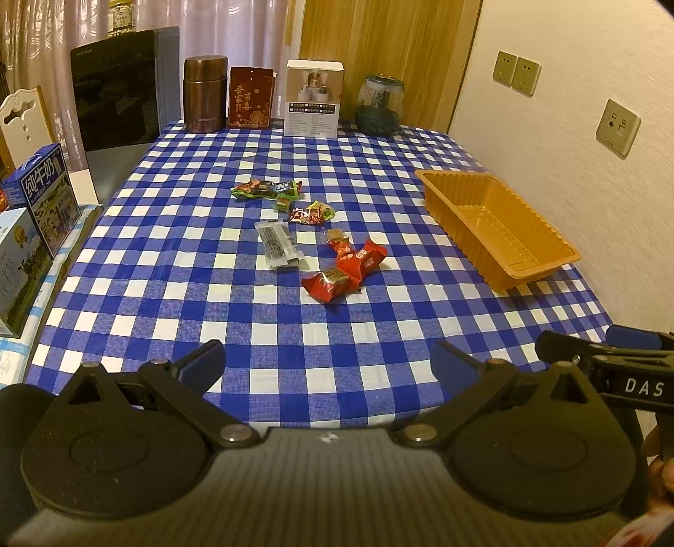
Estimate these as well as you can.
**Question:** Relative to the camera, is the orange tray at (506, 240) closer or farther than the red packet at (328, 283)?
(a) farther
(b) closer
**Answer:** a

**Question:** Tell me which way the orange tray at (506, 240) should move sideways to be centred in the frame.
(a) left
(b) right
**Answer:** a

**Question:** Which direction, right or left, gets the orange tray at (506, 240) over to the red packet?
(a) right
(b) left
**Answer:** b

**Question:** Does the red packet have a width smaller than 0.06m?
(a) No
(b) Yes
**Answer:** b

